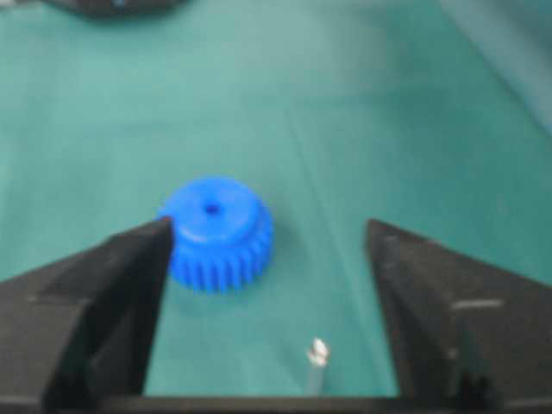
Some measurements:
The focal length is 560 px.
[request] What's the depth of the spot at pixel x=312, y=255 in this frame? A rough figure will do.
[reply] Approximately 16 in.
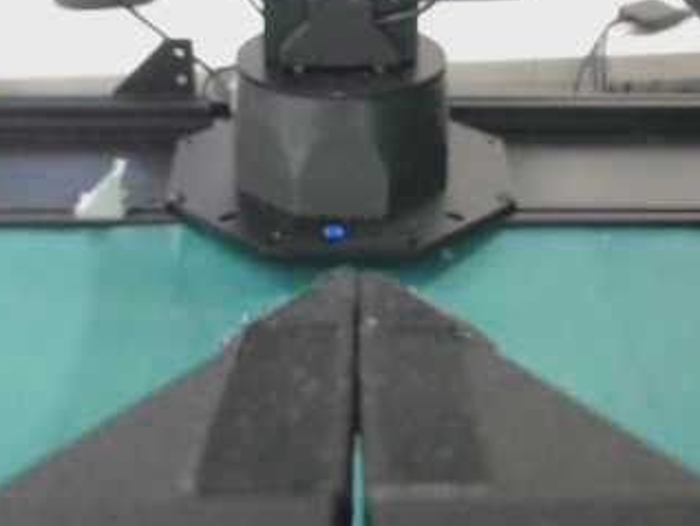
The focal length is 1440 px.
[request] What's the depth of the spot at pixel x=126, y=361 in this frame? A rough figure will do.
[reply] Approximately 27 in.
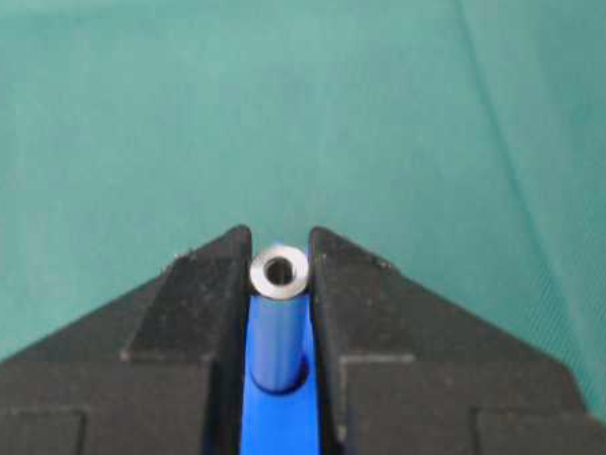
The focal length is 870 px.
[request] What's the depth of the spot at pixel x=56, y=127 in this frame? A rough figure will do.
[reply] Approximately 11 in.
